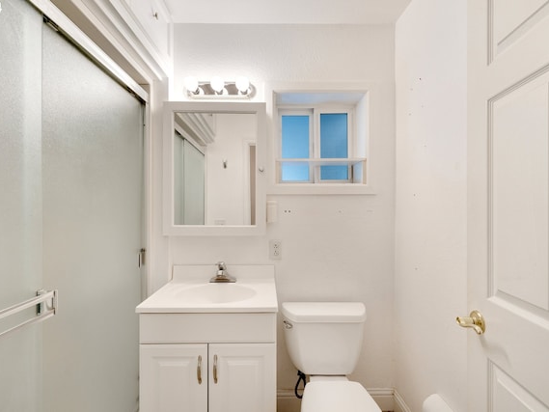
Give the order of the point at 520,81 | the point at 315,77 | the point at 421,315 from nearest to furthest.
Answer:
the point at 520,81 < the point at 421,315 < the point at 315,77

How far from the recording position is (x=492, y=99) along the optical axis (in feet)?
2.59

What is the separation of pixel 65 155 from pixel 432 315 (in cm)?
167

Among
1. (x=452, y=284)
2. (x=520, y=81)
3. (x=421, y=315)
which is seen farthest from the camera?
(x=421, y=315)

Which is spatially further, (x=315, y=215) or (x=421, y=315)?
(x=315, y=215)

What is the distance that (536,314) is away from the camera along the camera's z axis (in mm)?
651

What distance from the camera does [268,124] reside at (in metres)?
1.75

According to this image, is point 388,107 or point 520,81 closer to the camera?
point 520,81

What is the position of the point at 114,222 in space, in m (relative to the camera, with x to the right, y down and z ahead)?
(-0.74, 0.08, 1.30)

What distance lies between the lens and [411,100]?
1578 mm

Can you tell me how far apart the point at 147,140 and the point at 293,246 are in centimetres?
107

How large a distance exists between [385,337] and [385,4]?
1.94m

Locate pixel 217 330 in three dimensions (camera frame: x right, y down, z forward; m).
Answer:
(-0.26, 0.58, 1.32)

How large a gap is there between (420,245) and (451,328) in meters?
0.41

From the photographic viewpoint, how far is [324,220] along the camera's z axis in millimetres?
1789

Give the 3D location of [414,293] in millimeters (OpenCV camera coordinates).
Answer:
(741, 466, 1548)

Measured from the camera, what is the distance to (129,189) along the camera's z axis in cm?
146

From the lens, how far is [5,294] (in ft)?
2.45

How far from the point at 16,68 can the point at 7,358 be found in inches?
31.1

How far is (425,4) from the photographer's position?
1.42 meters

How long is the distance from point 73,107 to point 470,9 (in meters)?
1.33

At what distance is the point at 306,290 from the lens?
178cm
